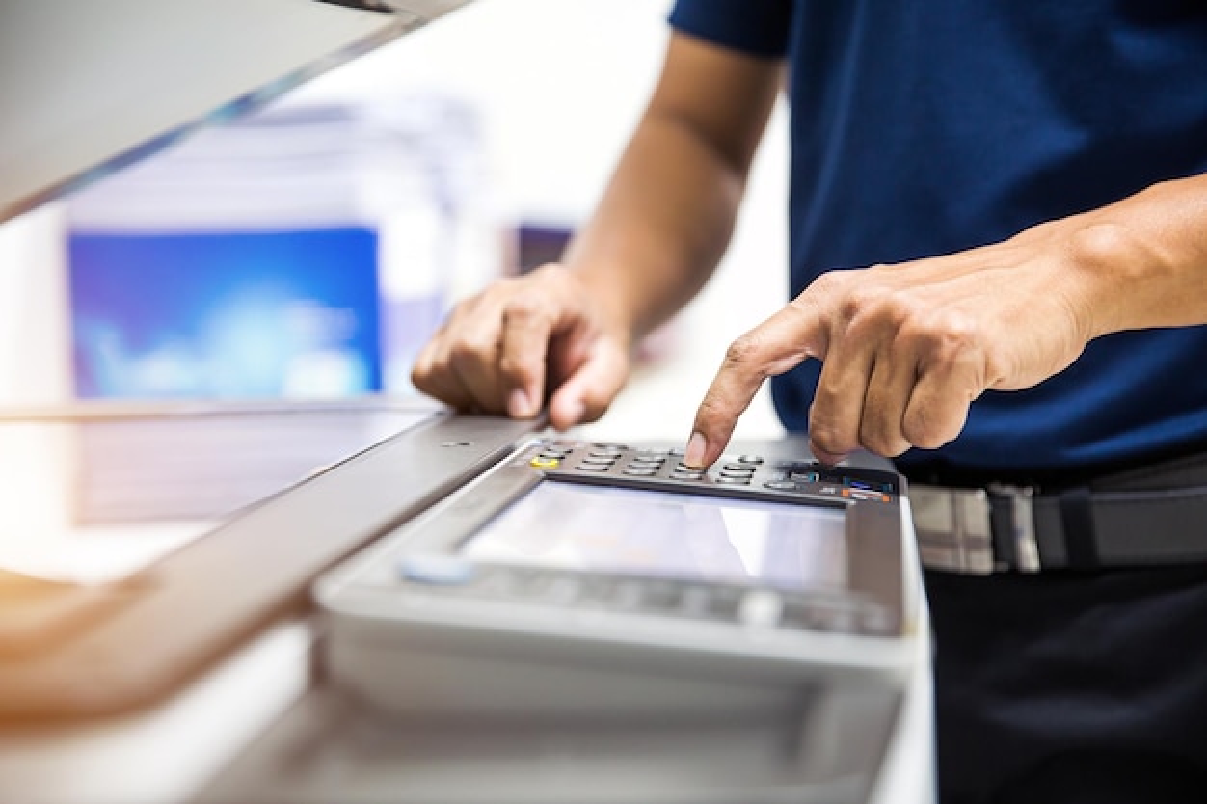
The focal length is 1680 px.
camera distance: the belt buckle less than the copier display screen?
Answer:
no
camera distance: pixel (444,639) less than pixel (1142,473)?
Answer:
yes
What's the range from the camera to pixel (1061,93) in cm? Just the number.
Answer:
78.5
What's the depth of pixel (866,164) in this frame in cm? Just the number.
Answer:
84.3
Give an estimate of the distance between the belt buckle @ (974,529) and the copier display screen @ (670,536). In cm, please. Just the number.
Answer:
23.9
